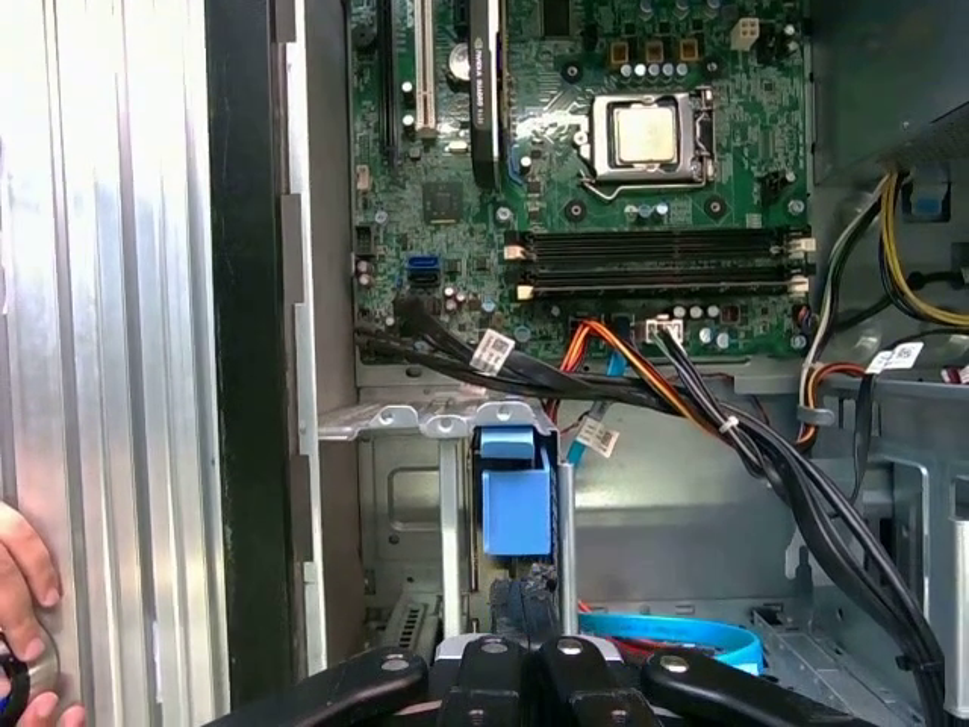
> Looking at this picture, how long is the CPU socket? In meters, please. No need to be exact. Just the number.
0.07
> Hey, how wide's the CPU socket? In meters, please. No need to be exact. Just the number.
0.05
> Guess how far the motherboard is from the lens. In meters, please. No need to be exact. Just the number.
0.32
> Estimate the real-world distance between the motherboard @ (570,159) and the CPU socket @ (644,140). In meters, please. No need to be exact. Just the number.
0.04
